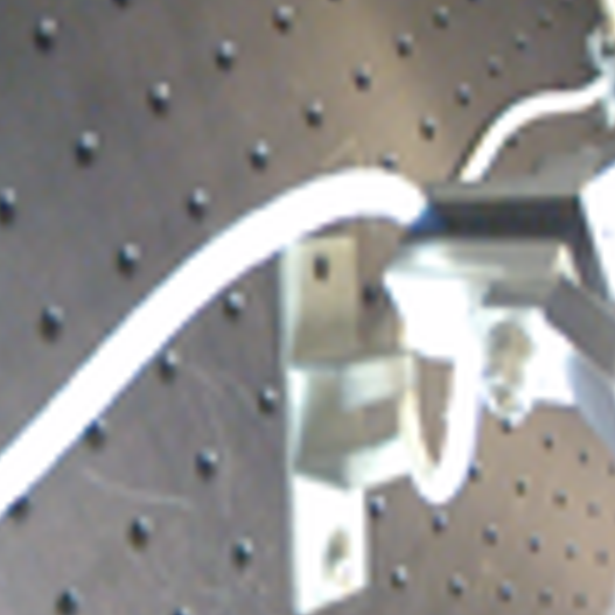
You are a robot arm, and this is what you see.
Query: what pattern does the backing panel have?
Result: It has a regular grid of small dark round holes.
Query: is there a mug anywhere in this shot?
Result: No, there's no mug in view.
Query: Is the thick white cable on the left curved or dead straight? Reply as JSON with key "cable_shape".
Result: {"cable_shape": "curved"}
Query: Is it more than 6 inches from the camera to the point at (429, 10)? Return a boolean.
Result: True
